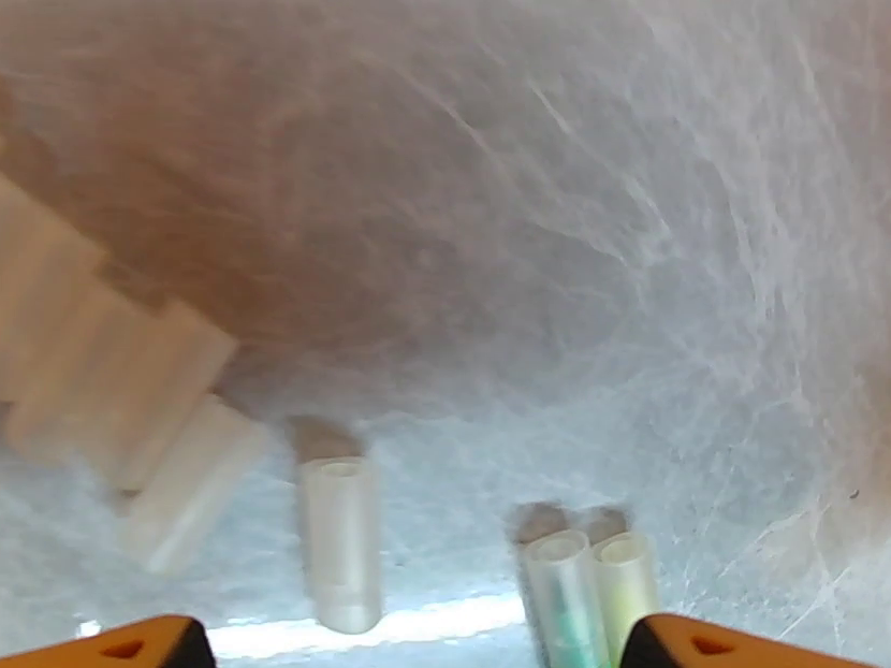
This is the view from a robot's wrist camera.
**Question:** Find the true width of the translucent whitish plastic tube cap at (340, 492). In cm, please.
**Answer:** 1.6 centimetres

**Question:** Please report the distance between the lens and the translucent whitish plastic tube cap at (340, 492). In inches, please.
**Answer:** 5.6 inches

